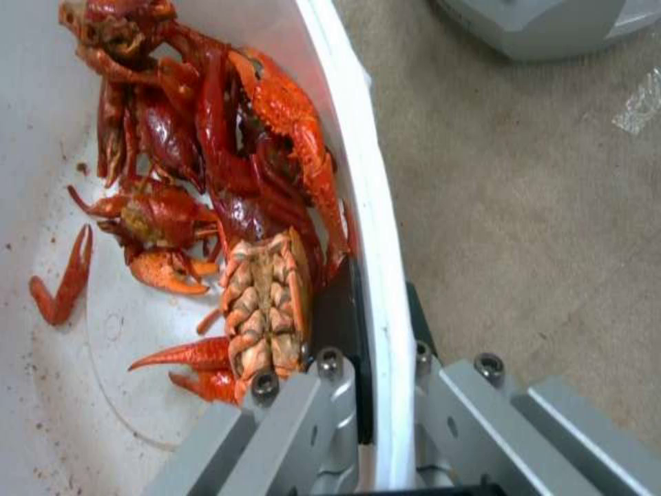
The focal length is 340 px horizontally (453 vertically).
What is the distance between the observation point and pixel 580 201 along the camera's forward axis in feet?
2.012

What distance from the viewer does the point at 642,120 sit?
1.917 feet

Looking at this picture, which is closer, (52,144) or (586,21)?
(52,144)

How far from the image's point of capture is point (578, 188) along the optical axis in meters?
0.614

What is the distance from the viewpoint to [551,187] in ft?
2.060

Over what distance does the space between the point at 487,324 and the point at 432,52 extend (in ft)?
1.418

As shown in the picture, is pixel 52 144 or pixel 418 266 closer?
pixel 52 144

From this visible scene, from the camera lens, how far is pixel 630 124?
59.0cm

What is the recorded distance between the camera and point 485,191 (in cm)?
66.4

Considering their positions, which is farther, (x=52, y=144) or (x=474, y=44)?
(x=474, y=44)

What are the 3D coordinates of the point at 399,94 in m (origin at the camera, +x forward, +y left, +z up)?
(0.717, -0.148, 0.246)

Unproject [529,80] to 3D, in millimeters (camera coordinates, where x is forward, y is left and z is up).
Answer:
(640, -381, 241)

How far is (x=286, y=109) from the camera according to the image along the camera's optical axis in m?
0.136

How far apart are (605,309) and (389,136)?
472mm

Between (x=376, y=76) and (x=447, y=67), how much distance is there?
0.481 feet

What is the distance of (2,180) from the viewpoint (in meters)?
0.186

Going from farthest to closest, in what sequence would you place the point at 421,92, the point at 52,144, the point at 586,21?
the point at 421,92 → the point at 586,21 → the point at 52,144

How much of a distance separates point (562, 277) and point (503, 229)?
0.121 meters

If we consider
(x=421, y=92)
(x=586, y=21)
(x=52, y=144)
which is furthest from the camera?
(x=421, y=92)

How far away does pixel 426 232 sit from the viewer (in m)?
0.699

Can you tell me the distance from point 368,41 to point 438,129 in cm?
21.4

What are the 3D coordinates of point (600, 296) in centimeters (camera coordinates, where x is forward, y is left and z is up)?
(60.6, -49.0, -6.6)

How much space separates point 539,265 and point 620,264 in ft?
0.420
